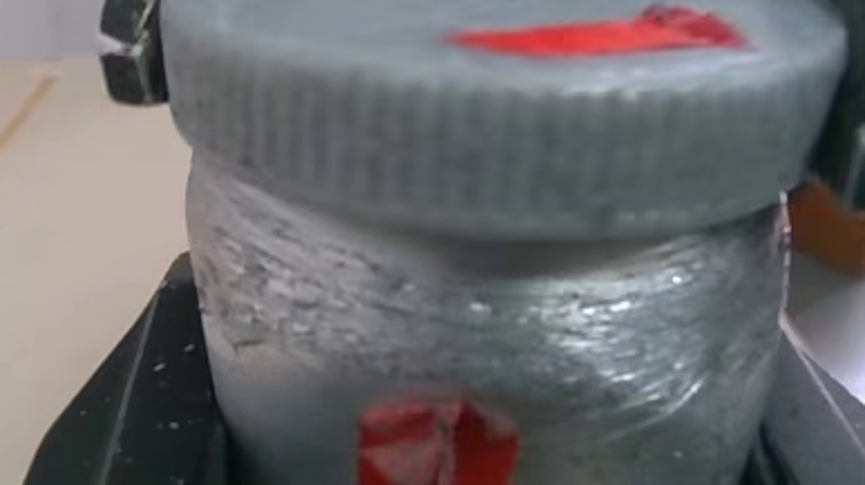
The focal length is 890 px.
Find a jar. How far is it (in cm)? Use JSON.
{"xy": [495, 448], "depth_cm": 5.6}
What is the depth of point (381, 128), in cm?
5.1
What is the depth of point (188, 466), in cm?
6.1
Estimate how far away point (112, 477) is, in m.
0.06
